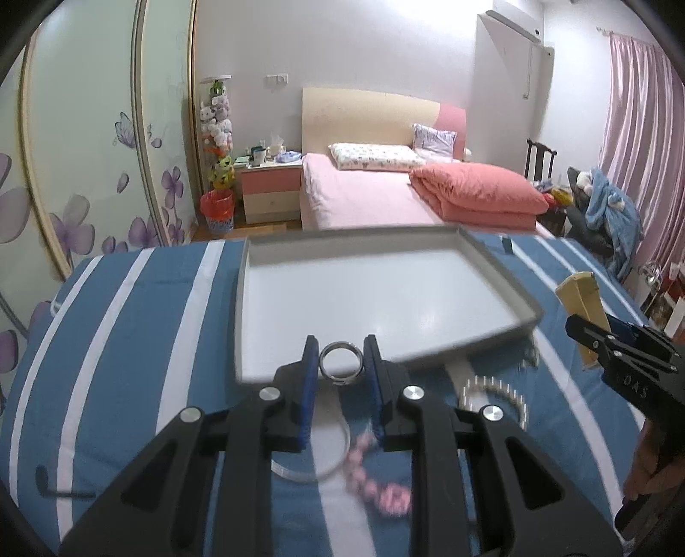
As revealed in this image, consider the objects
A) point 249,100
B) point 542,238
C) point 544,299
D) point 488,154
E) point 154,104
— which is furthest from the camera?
point 488,154

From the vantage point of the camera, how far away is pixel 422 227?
1.241 feet

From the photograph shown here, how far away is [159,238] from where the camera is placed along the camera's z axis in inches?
49.52

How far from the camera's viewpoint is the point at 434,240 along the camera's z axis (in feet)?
1.260

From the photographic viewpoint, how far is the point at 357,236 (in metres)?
0.356

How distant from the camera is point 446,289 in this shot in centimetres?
31.3

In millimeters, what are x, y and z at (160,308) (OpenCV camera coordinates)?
(-215, 34, 256)

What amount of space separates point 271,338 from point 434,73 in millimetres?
2494

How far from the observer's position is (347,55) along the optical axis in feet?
4.958

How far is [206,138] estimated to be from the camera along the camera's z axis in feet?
5.109

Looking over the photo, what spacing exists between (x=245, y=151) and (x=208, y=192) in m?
0.456

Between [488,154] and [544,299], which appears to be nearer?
[544,299]

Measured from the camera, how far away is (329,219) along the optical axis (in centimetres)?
110.9

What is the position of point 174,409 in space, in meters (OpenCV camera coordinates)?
(-0.142, 0.110, 0.169)

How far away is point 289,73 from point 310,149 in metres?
0.675

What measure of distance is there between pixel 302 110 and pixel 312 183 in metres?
0.764

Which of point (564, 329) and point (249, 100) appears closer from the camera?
point (564, 329)

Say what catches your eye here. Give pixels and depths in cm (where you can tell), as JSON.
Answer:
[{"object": "silver ring", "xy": [341, 363]}, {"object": "pink bed", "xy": [385, 193], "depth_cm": 137.8}, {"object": "dark hex key", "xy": [66, 494]}, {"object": "grey tray", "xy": [266, 274], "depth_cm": 31.4}, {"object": "pearl bracelet", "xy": [501, 390]}, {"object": "pink bead bracelet", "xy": [377, 480]}]
